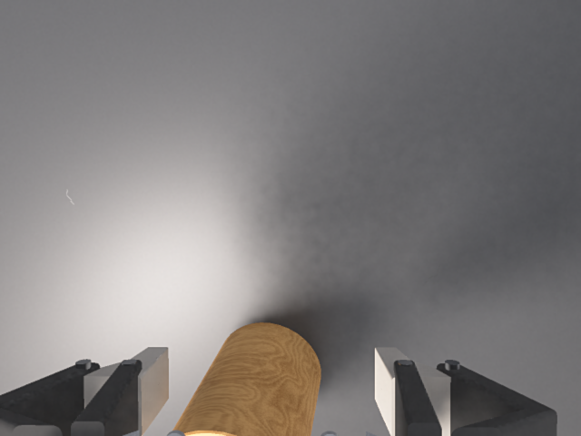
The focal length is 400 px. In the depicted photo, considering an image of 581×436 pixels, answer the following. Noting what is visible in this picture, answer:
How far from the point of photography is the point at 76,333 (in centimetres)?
22.8

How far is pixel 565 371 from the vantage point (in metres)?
0.179

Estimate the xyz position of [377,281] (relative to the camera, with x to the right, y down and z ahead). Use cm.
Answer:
(4.0, 2.9, 18.3)

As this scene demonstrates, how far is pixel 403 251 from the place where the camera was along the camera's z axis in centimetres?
17.6

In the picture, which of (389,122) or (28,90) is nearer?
(389,122)

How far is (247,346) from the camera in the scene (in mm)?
182

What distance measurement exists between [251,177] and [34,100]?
0.111 metres

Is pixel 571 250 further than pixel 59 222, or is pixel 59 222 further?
pixel 59 222

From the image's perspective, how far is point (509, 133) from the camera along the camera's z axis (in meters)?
0.154

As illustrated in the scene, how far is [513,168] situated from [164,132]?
14.9cm

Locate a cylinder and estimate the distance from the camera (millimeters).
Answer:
[256,386], 158 millimeters

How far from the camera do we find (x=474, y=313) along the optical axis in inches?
7.04

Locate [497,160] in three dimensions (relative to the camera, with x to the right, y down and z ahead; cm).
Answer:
(8.2, -2.3, 15.8)

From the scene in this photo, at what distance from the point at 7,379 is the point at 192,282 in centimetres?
15.3

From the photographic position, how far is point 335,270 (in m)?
0.185

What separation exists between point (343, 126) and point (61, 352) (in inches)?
8.22

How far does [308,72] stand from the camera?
16.2 cm

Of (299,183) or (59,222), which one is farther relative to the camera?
(59,222)
